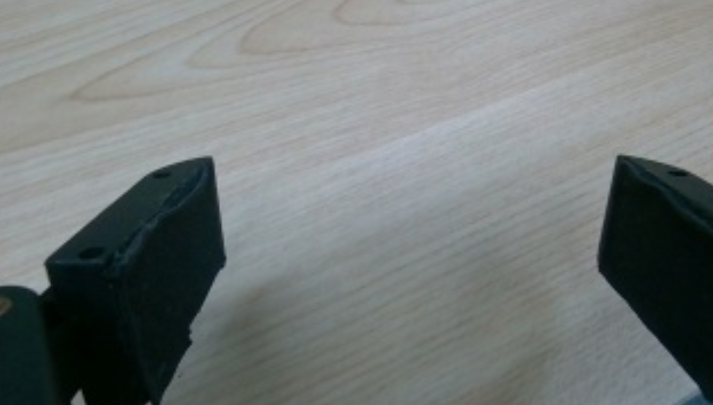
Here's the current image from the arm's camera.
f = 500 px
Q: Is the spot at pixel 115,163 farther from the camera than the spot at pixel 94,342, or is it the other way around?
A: spot at pixel 115,163
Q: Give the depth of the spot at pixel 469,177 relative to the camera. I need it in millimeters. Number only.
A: 126
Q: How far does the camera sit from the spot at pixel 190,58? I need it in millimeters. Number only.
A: 143
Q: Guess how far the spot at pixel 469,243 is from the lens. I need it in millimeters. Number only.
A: 118
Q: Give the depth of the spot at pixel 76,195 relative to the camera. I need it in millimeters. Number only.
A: 122
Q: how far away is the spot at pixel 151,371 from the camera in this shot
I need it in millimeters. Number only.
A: 72
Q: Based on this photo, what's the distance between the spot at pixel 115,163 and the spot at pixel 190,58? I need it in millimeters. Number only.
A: 38
